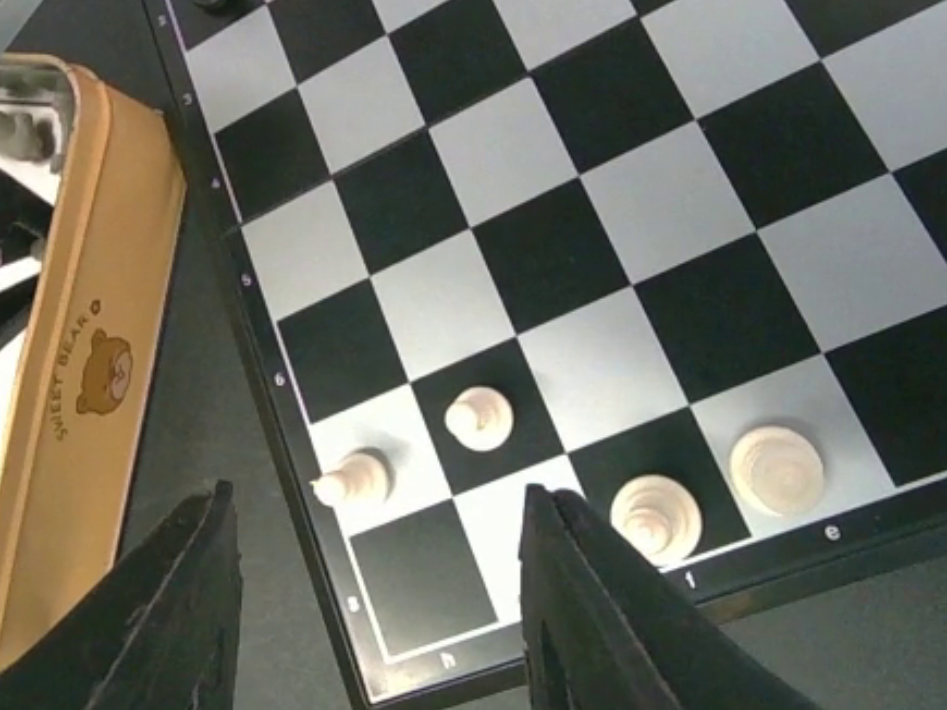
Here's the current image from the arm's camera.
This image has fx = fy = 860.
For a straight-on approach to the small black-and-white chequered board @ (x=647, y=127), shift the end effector 69 mm right and 3 mm up.
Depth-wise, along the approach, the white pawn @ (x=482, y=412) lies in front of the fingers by 100 mm.
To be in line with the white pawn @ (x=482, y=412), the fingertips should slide 27 mm right.
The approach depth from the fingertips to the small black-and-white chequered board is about 138 mm.
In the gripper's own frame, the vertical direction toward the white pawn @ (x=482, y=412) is down.
